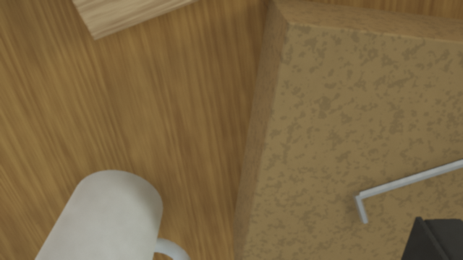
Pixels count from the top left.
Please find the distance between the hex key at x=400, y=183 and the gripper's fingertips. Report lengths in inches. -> Approx. 5.1 inches.
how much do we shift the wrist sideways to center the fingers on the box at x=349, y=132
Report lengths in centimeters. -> 6.5 centimeters right.
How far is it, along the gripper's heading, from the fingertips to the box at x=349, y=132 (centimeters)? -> Approx. 7.8 centimeters.
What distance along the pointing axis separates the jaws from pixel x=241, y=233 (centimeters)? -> Approx. 9.1 centimeters.
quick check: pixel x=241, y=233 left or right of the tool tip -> Right.
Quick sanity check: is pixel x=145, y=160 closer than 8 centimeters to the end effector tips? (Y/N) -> N.
